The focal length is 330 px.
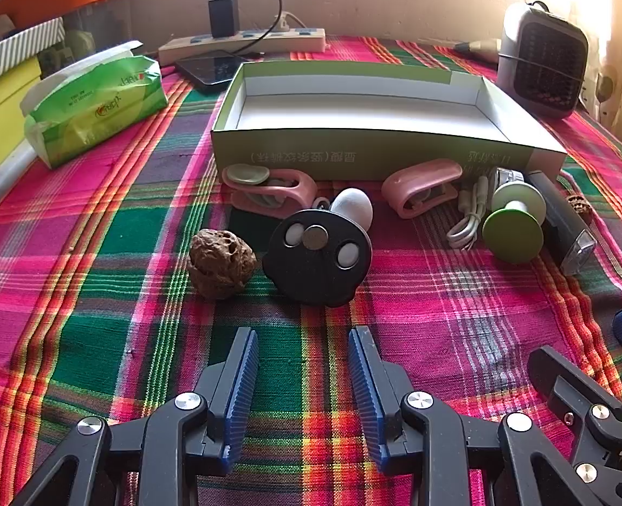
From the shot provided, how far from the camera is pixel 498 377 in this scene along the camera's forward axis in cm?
11.5

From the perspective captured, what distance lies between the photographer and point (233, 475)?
92mm

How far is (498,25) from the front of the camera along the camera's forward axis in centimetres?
49.6

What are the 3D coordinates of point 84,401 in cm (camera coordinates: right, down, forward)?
(-9.3, 6.1, 10.4)

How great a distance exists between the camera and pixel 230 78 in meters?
0.309

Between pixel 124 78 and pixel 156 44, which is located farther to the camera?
pixel 156 44

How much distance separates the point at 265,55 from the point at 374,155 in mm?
329

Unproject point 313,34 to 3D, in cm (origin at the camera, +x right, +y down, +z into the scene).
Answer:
(0.5, -31.5, 41.0)

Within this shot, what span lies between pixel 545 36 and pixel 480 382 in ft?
1.245

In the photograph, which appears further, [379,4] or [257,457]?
[379,4]

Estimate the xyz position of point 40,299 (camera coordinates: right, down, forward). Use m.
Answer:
(-0.146, 0.025, 0.136)

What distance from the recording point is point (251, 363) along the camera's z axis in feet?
0.339

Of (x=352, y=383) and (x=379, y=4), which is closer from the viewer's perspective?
(x=352, y=383)

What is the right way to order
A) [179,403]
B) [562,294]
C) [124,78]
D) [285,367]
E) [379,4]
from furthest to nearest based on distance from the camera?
[379,4] → [124,78] → [562,294] → [285,367] → [179,403]

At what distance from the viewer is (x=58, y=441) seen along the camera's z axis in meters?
0.090

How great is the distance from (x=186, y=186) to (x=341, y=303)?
0.128 meters

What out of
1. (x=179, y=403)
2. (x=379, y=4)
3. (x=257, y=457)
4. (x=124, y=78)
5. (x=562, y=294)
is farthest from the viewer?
(x=379, y=4)

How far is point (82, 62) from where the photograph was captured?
0.667ft

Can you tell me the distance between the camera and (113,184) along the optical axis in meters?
0.201

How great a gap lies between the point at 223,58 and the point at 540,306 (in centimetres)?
42.9

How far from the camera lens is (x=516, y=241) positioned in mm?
147

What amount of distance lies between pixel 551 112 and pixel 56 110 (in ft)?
1.746
